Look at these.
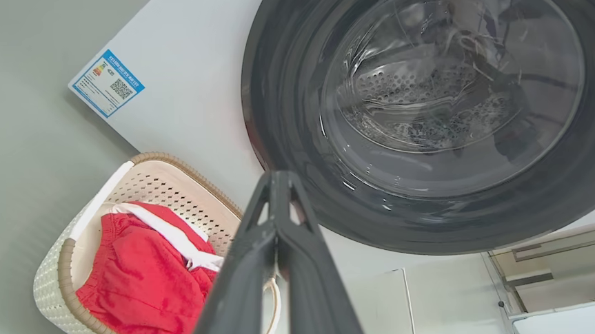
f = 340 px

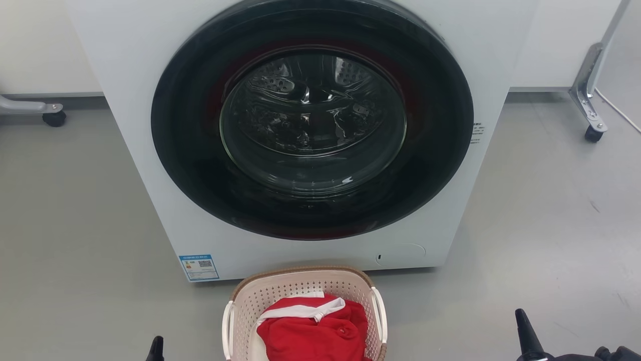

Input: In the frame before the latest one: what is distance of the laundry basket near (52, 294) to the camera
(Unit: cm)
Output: ~34.1 cm
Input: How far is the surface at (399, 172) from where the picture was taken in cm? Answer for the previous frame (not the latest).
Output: ~53.1 cm
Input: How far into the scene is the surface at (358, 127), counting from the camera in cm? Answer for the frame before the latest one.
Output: ~49.6 cm
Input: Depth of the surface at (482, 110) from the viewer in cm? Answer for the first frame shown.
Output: ~46.7 cm
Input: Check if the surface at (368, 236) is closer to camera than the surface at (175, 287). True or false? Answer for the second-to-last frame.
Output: false
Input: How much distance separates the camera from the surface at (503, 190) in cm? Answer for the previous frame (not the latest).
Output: ~49.1 cm
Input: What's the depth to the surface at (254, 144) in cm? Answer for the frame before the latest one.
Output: ~48.6 cm
